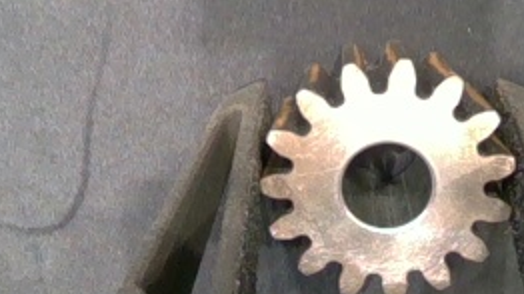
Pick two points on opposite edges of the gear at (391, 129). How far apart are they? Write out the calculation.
Real size ≈ 3.9 cm
Edges: (378, 277), (399, 50)
Size in the image = sqrt((399 - 378)^2 + (277 - 50)^2) = 228 px
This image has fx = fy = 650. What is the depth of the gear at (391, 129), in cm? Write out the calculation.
Distance from the camera = focal length * real size / size in the image = 650 * 3.9 / 228 = 11.1 cm
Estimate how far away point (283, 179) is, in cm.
10.9
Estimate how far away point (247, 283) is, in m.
0.085
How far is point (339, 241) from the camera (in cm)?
11.2
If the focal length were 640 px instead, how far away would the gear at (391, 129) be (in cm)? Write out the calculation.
Distance from the camera = focal length * real size / size in the image = 640 * 3.9 / 228 = 10.9 cm
